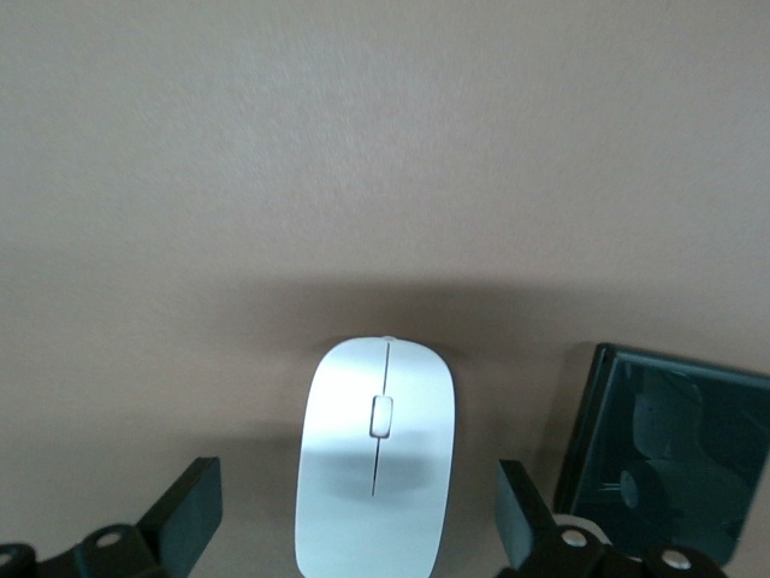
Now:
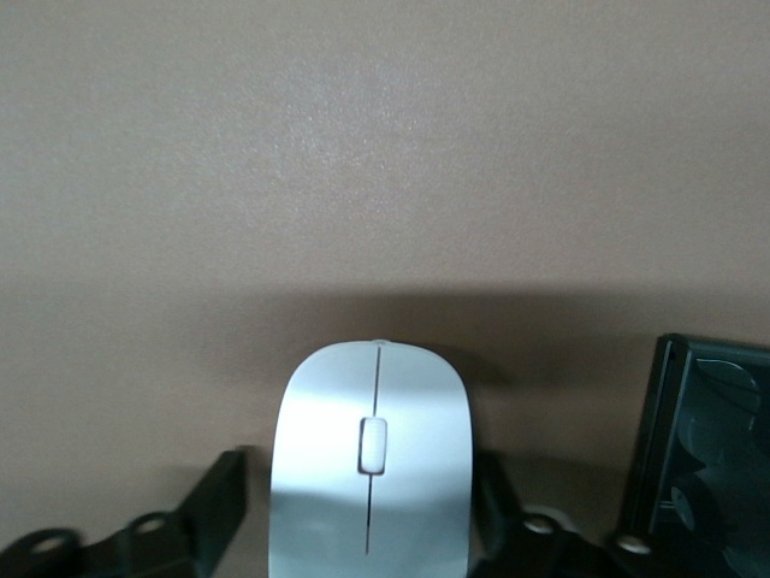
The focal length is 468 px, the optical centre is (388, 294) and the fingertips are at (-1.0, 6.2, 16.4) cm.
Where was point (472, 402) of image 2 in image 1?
[456, 391]
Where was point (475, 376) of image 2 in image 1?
[459, 369]
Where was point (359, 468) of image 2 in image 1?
[370, 432]
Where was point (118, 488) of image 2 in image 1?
[145, 444]
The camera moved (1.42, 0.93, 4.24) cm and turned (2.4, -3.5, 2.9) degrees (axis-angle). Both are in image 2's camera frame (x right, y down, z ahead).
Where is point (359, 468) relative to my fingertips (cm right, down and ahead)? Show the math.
Same point in image 1: (370, 432)
Lens distortion: small
Without the rotation = (370, 432) rotated by (-2.4, 3.5, -2.9) degrees = (406, 454)
Parallax in x = 406 - 359 = 47 px
Pixels from centre = 406 - 388 = 18 px
Depth = (focal length * move right - pixels from centre * move ahead) / parallax = (468 * 1.42 - 18 * 4.24) / 47 = (664.56 - 76.32) / 47 = 588.24 / 47 = 12.5 cm
Right of the camera = (x - centre x) * depth / focal length = (359 - 388) * 12.5 / 468 = -0.8 cm
Down from the camera = (y - centre y) * depth / focal length = (468 - 294) * 12.5 / 468 = 4.6 cm
From the fingertips = (right, down, depth) - fingertips = (-0.8, 4.6, 12.5) - (-1.0, 6.2, 16.4) = (0.2, -1.6, -3.9) cm
Is that point where the fingertips would close? no
